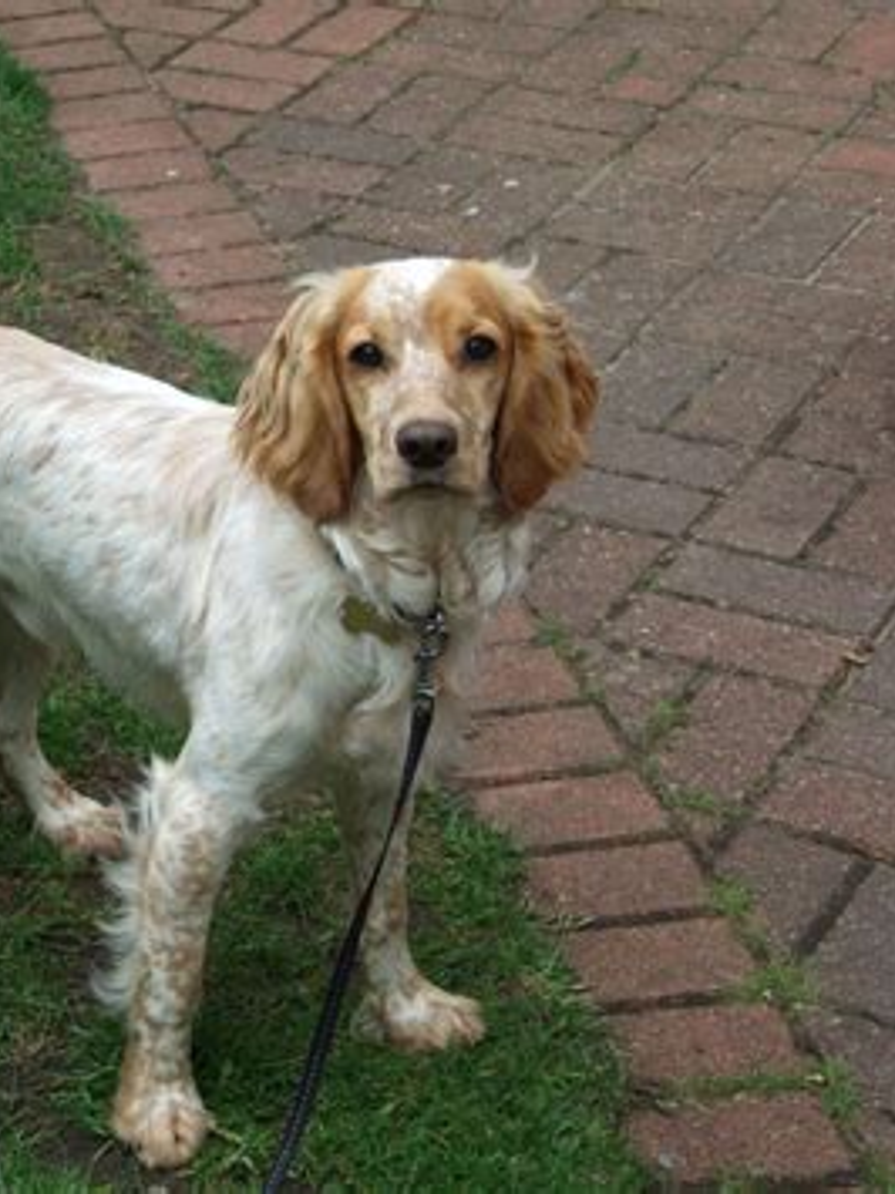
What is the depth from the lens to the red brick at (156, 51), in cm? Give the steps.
Opposite edges: (122, 34), (188, 45)
Real size across the view: about 18.1 cm
Size in pixels = sqrt((188 - 122)^2 + (45 - 34)^2) = 67 px
Focal length: about 2370 px
Depth = focal length * real size / size in pixels = 2370 * 18.1 / 67 = 640.3 cm
